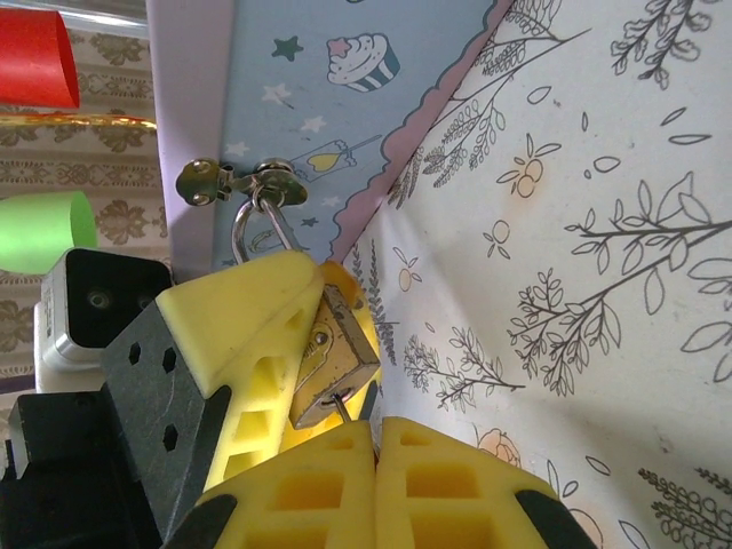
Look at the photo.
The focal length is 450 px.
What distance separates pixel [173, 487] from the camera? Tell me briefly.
From the viewpoint of this photo, pixel [173, 487] is 9.7 centimeters away.
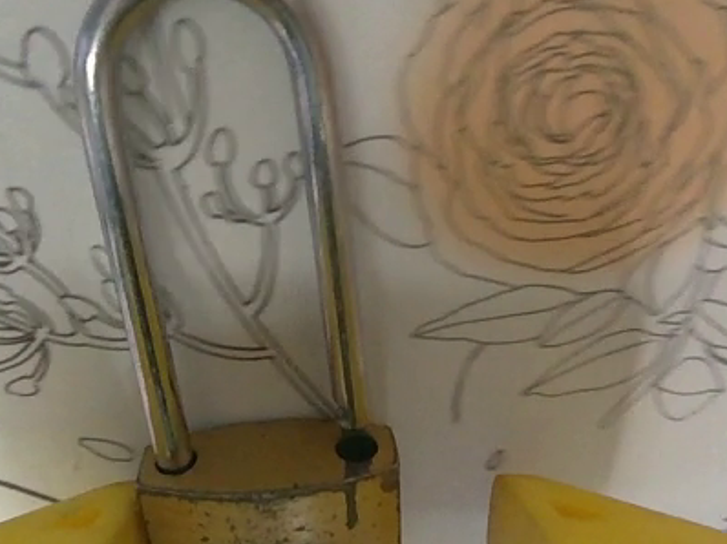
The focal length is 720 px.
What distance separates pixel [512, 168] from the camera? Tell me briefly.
From the viewpoint of this photo, pixel [512, 168] is 7.7 centimeters away.
